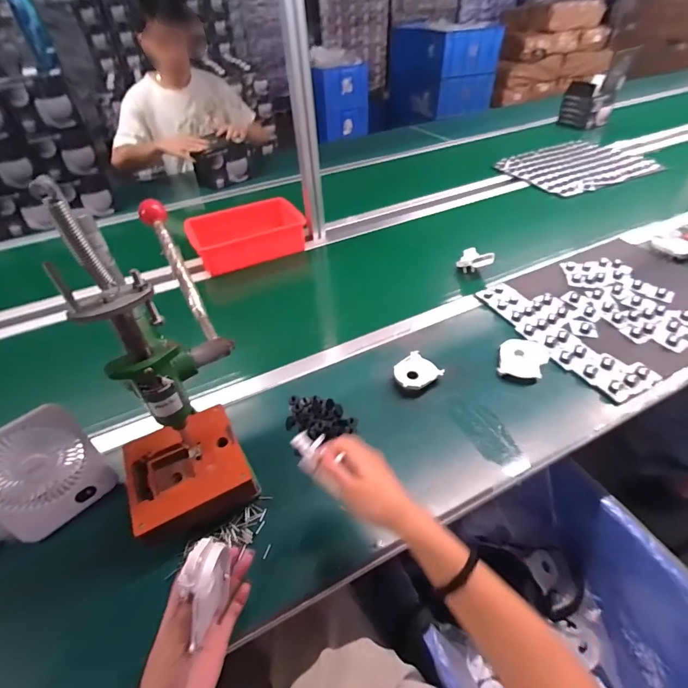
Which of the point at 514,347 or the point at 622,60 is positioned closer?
the point at 514,347

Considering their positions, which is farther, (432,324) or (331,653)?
(432,324)

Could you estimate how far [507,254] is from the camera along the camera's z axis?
135.2 centimetres

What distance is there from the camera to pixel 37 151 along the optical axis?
3.689 ft

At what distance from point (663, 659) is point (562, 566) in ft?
0.606

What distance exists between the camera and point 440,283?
1.417m

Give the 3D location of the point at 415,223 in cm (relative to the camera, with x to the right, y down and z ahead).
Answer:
(23.6, -39.8, 128.3)

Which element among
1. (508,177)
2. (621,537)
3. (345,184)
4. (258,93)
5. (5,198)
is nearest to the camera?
(621,537)

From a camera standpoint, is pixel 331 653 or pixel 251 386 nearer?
pixel 331 653

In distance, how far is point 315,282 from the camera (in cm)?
123.2

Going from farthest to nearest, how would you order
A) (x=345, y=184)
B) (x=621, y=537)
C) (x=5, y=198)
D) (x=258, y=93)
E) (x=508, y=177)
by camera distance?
(x=258, y=93) > (x=345, y=184) > (x=508, y=177) > (x=5, y=198) > (x=621, y=537)

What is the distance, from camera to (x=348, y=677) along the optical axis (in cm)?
49.4

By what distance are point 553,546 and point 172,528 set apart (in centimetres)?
76.5

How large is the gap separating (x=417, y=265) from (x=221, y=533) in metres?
1.077

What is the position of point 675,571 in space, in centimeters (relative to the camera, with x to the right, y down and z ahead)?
(51.9, 35.6, 61.0)

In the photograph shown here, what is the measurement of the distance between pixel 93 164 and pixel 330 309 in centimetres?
101.0

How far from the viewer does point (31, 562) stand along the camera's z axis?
0.509 m

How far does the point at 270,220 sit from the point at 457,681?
119.8 centimetres

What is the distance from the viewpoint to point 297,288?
47.45 inches

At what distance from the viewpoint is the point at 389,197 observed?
174.9cm

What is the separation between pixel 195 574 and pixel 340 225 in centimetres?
100.2

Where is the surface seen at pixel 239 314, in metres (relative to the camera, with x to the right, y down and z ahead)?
(-0.302, -0.086, 1.123)

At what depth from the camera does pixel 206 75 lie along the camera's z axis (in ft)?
4.904
